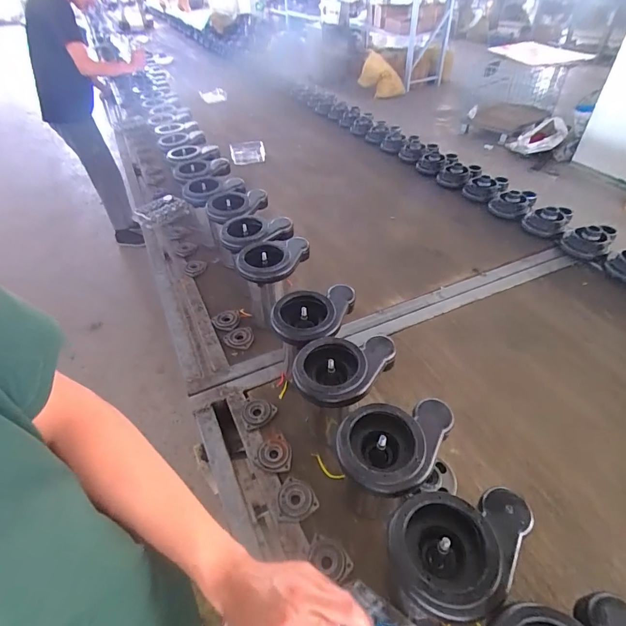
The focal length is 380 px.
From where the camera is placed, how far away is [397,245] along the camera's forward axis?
118.4 centimetres

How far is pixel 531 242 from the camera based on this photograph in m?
1.163

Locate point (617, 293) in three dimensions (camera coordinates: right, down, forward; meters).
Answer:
(0.779, -0.050, 0.970)

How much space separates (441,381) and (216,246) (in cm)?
79.4

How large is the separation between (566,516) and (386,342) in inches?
15.50

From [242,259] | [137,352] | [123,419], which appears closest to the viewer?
[123,419]

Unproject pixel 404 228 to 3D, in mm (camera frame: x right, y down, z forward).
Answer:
(303, -280, 1260)

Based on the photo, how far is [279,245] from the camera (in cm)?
86.6

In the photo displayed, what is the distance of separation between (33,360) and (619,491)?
0.837 m

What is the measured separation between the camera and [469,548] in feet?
1.477

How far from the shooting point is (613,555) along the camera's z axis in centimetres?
56.0

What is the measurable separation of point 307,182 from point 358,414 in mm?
1197

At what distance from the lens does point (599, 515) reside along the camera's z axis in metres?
0.599

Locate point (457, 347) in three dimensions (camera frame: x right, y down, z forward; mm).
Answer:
(325, 77, 853)

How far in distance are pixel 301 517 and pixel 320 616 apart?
10.73 inches

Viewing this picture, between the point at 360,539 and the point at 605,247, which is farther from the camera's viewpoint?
the point at 605,247

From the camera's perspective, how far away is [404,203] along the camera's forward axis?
140.3 centimetres

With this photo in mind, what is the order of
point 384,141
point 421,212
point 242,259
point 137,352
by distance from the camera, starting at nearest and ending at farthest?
point 242,259, point 421,212, point 384,141, point 137,352

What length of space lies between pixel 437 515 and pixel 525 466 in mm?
287

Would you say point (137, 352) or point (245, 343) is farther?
point (137, 352)

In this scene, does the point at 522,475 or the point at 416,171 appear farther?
the point at 416,171

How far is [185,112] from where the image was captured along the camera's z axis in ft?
4.862

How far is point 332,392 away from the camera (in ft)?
1.835
